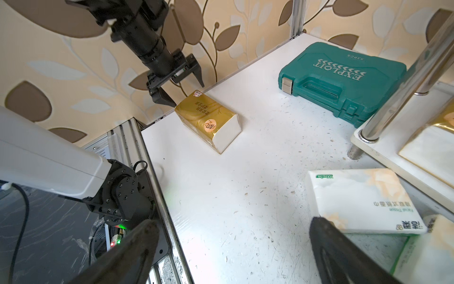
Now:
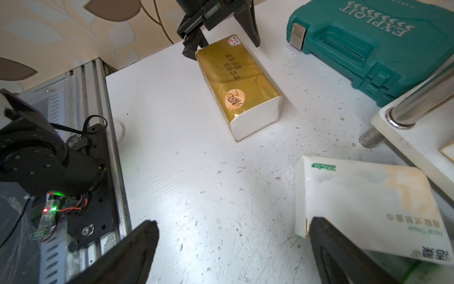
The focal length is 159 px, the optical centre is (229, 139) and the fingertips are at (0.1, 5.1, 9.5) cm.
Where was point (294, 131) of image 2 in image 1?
[298, 154]
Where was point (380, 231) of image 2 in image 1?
[372, 214]
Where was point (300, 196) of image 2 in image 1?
[312, 202]
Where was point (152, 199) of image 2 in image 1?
[196, 223]
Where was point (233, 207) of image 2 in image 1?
[262, 220]
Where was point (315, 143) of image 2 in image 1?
[316, 161]
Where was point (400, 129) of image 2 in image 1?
[370, 143]
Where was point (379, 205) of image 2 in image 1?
[367, 196]
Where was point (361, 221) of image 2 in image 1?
[358, 210]
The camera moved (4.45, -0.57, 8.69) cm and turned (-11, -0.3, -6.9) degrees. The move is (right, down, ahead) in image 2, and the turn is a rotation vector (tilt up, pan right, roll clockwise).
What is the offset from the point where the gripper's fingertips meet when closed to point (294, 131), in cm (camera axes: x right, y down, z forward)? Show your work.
Match in image 1: (298, 154)
Lens distortion: small
Corrected for the turn = (298, 154) rotated by (11, 0.3, 6.9) degrees = (298, 132)
Disparity in x = 298 - 294 = 4 px, too small to triangulate
Depth by eye ≈ 27.7 cm
Right of the camera ≈ 11.3 cm
Down from the camera ≈ -1.2 cm
From the fingertips = (right, down, depth) - fingertips = (11.3, -1.2, 27.7) - (0.1, 5.1, 9.5) = (11.2, -6.3, 18.2) cm
Is that point where the fingertips would close? no
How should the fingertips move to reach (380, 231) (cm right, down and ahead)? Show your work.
Match in image 1: (372, 214)
Lens distortion: small
Corrected for the turn = (372, 214) rotated by (11, 0.3, 6.9) degrees = (355, 195)
Disparity in y = 195 - 231 = -36 px
Pixels from centre = 195 - 139 = 56 px
Depth = (focal length * move down - pixels from centre * move ahead) / disparity = (159 * (-0.57) - 56 * 8.69) / (-36) = (-90.63 - 486.64) / (-36) = -577.27 / (-36) = 16.0 cm
Right of the camera ≈ 15.2 cm
Down from the camera ≈ 8.6 cm
From the fingertips = (right, down, depth) - fingertips = (15.2, 8.6, 16.0) - (0.1, 5.1, 9.5) = (15.1, 3.5, 6.5) cm
Is that point where the fingertips would close? no
